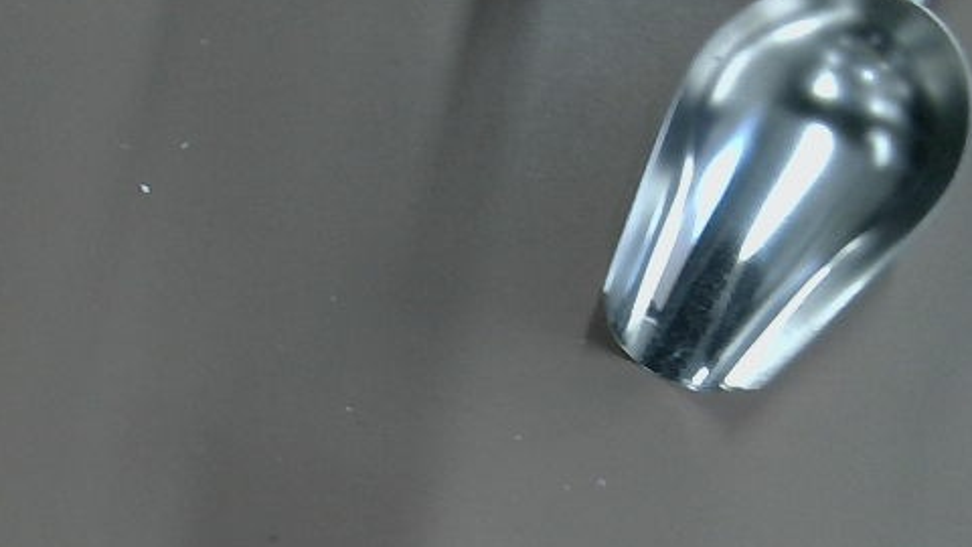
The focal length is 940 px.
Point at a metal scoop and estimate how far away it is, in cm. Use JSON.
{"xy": [813, 134], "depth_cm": 33.1}
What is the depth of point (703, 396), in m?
0.359
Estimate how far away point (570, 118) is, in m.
0.365
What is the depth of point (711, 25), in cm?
36.3
